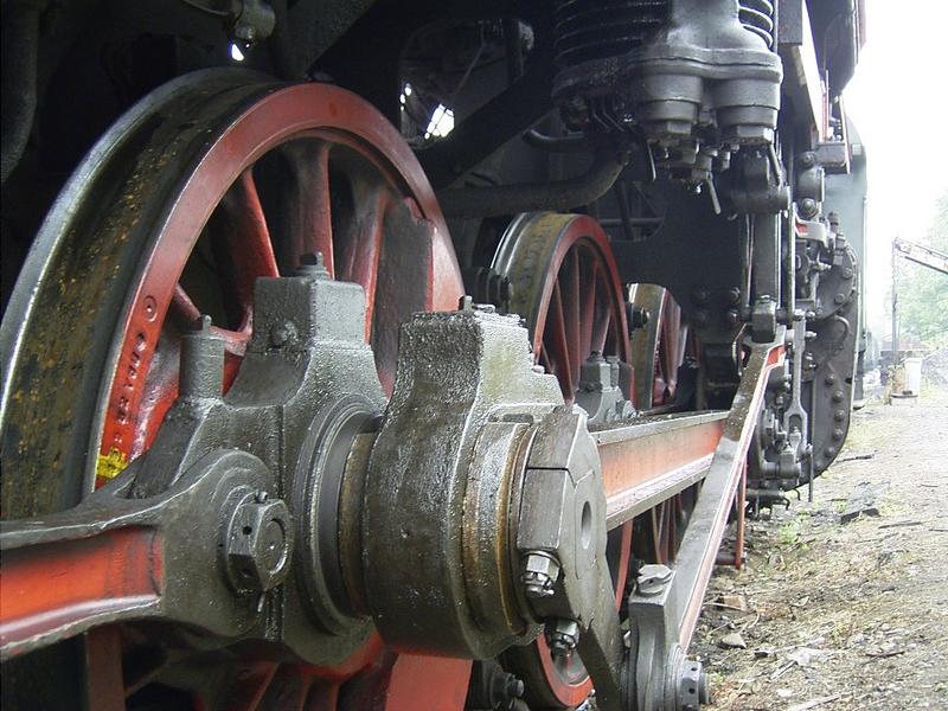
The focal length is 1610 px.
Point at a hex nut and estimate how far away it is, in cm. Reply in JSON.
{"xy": [258, 544], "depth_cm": 150.7}
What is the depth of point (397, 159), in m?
2.11
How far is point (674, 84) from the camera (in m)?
2.16
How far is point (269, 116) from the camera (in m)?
1.79
